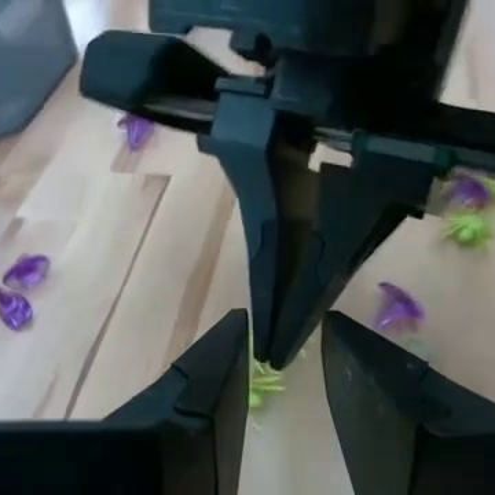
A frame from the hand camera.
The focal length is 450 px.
Which direction word would guide someone correctly about where the lime-green spider located at (469, 231) is relative to the small purple trinket located at (26, 274), right or left?
A. right B. left
A
If the wrist camera were rolled a half turn about its viewing axis before the shot, which side of the small purple trinket located at (26, 274) would the lime-green spider located at (469, 231) appear on, right or left?
A. right B. left
B
